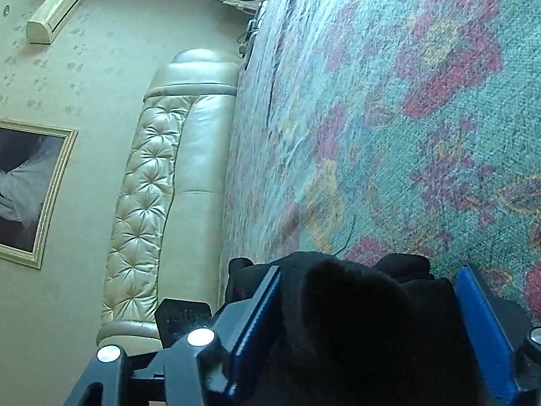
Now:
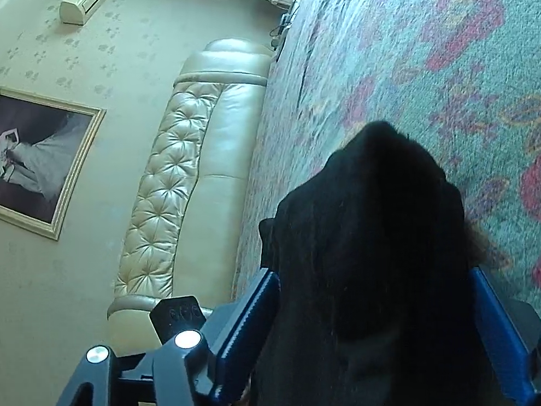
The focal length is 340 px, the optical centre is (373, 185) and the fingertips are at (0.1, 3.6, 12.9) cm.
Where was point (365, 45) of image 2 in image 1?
[333, 67]
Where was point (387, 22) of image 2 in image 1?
[355, 44]
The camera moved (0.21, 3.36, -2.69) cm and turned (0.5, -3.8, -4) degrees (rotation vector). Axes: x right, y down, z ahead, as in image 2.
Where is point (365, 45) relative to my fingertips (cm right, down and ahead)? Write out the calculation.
In image 1: (333, 67)
Lens distortion: too large to triangulate
Depth ≈ 31.0 cm
Right of the camera ≈ -0.7 cm
Down from the camera ≈ -13.6 cm
From the fingertips = (right, down, depth) − fingertips = (-0.7, -13.6, 31.0) − (0.1, 3.6, 12.9) = (-0.8, -17.2, 18.1) cm
Between the fingers? no
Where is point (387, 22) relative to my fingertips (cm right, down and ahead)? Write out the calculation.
In image 1: (355, 44)
Lens distortion: too large to triangulate
Depth ≈ 26.9 cm
Right of the camera ≈ 1.2 cm
Down from the camera ≈ -14.1 cm
From the fingertips = (right, down, depth) − fingertips = (1.2, -14.1, 26.9) − (0.1, 3.6, 12.9) = (1.1, -17.7, 14.0) cm
Between the fingers? no
